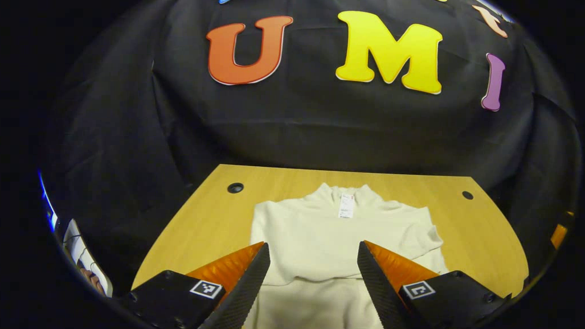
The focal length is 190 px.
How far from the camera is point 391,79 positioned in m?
0.397

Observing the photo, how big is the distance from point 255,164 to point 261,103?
0.239 meters

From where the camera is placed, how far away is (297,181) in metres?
0.581

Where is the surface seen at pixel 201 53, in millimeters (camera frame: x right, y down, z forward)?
(-336, -436, 462)

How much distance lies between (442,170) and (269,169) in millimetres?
647

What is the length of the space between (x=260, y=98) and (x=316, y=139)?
8.77 inches

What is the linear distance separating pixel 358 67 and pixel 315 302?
0.609 m

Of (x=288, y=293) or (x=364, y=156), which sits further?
(x=364, y=156)

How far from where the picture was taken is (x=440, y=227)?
0.347 metres

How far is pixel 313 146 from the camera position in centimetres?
55.5

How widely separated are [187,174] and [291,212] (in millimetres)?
575

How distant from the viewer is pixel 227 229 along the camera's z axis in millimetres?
435

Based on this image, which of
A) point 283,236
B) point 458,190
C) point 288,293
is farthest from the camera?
point 458,190

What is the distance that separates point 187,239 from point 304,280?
335 mm

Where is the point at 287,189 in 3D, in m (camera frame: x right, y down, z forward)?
(-0.017, 0.086, 0.554)

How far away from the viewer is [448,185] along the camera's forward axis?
484 millimetres

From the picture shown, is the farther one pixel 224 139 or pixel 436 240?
pixel 224 139

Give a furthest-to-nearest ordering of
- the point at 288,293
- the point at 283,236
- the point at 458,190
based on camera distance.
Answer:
the point at 458,190
the point at 283,236
the point at 288,293

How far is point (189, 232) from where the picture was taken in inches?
16.64

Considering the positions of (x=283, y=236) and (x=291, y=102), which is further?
(x=291, y=102)

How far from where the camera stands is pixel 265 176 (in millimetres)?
616

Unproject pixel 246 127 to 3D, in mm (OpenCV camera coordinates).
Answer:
(-150, -134, 569)

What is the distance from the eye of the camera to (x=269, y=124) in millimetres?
549
